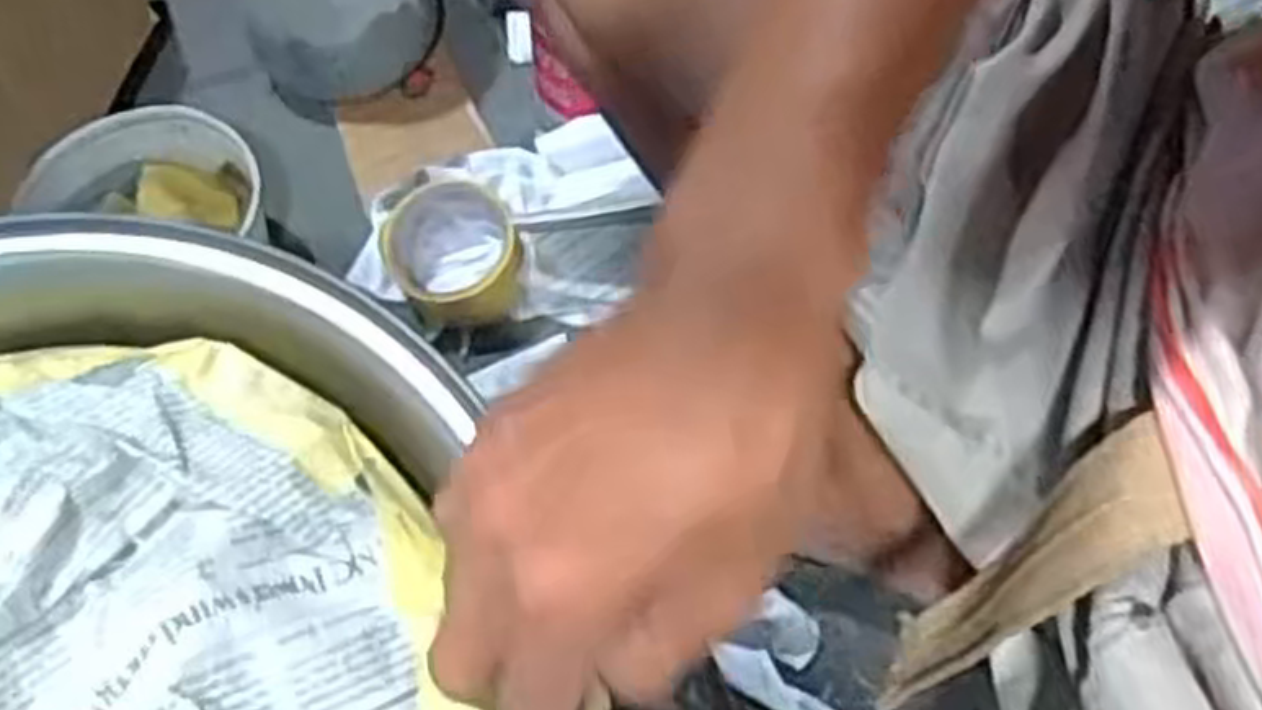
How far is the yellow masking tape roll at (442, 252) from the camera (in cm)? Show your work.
Endpoints: (450, 174), (450, 326)
Actual size ≈ 10.1 cm
Size in pixels = 326 − 174 = 152 px
Focal length ≈ 1270 px
Distance = focal length × actual size / size in pixels = 1270 × 10.1 / 152 = 84.4 cm
